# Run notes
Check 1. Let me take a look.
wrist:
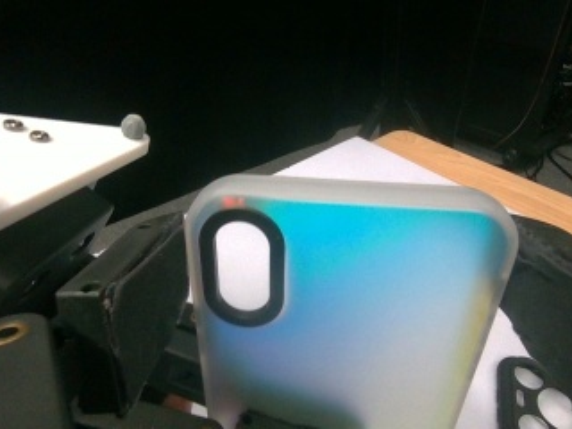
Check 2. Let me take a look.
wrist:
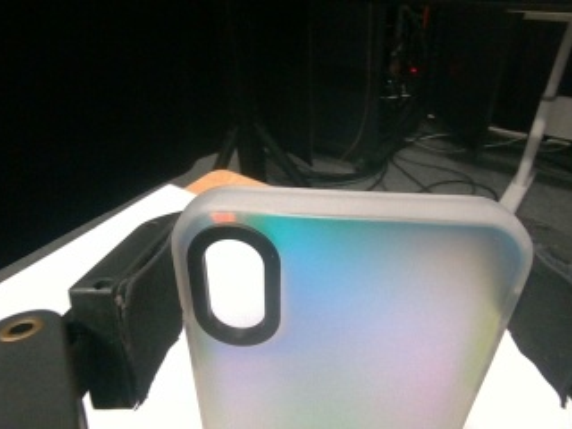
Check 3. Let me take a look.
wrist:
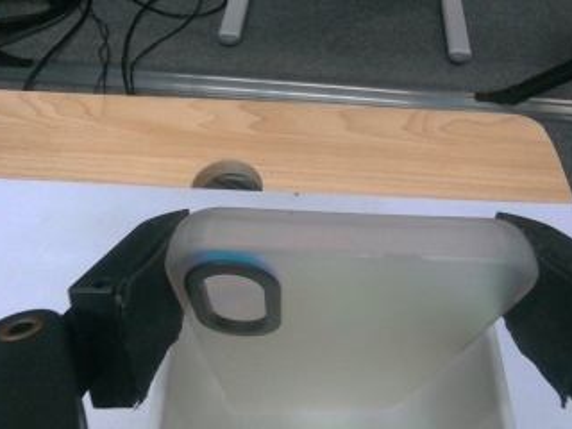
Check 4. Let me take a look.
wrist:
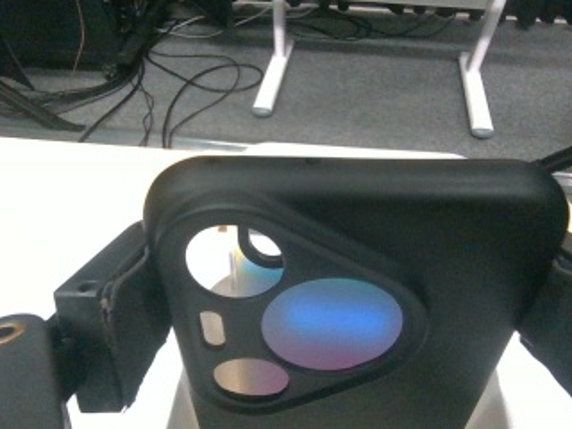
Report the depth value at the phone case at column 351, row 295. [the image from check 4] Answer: Its depth is about 7.6 cm.
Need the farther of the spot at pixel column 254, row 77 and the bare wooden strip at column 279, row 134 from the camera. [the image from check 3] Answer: The spot at pixel column 254, row 77 is further away.
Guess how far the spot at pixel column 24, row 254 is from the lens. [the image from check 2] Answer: Roughly 116.2 cm.
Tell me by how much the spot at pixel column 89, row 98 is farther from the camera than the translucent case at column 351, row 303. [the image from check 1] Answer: The gap is 87.0 cm.
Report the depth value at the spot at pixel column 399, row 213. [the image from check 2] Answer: Somewhere near 6.8 cm.
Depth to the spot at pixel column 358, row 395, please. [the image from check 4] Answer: Approximately 8.8 cm.
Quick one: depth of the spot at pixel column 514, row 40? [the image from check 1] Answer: Roughly 123.1 cm from the viewpoint.
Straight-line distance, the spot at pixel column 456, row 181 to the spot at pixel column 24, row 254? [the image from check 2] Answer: They're about 160.4 cm apart.
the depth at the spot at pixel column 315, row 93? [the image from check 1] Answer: It's 142.3 cm away.
